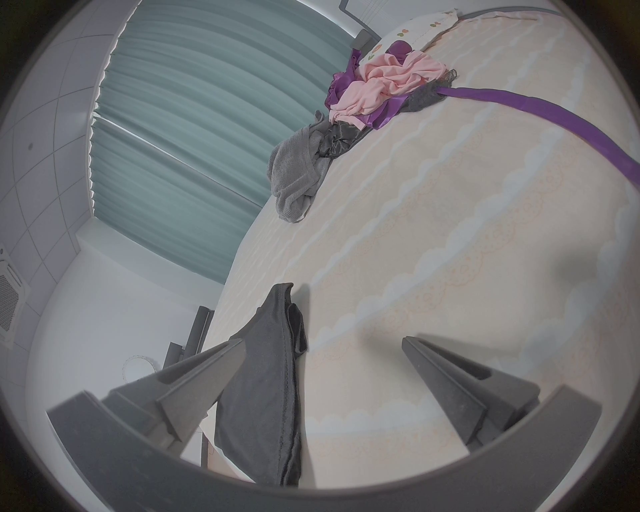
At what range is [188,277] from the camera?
221.8 cm

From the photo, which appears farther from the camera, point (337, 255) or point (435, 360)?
point (337, 255)

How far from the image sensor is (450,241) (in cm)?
9.7

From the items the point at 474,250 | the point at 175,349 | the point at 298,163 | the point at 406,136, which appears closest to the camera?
the point at 474,250

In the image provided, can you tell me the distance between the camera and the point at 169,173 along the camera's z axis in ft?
4.268

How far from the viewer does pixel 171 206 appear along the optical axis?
156.1 cm

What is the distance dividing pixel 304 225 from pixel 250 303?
239 millimetres

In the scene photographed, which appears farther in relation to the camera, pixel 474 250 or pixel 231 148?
pixel 231 148

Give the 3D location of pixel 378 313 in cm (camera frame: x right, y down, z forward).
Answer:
(4.3, 4.2, 12.1)

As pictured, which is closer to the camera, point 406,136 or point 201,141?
point 406,136

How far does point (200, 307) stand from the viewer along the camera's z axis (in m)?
2.160

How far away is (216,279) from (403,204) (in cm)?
293.7

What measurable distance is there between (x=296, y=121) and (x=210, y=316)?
2.618m

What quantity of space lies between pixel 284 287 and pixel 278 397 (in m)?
0.124

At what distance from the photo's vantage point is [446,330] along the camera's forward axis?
0.078 m

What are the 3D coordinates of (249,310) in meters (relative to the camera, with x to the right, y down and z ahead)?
(-0.168, 0.129, 0.385)

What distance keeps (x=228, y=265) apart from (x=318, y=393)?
251.4cm

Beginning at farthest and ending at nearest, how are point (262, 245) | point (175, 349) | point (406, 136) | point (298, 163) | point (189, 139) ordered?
point (175, 349) > point (189, 139) > point (262, 245) > point (298, 163) > point (406, 136)

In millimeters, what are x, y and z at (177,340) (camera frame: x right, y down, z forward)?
(-2033, 1208, 1878)

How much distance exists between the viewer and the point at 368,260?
0.503ft

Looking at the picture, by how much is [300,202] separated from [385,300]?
0.959 ft

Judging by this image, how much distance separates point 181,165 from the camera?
1277 mm

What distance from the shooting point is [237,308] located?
0.504 metres
